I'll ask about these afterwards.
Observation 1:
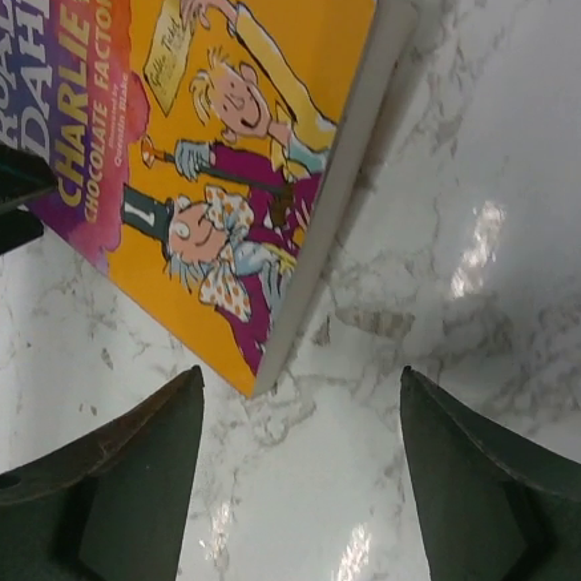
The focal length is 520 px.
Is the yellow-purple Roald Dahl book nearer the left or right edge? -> left
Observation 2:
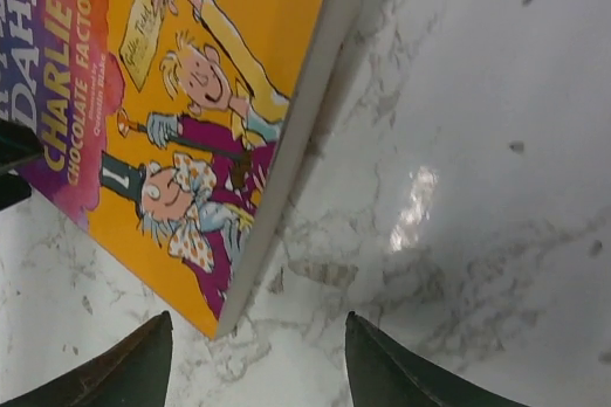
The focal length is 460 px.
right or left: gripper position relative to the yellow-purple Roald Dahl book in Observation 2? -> right
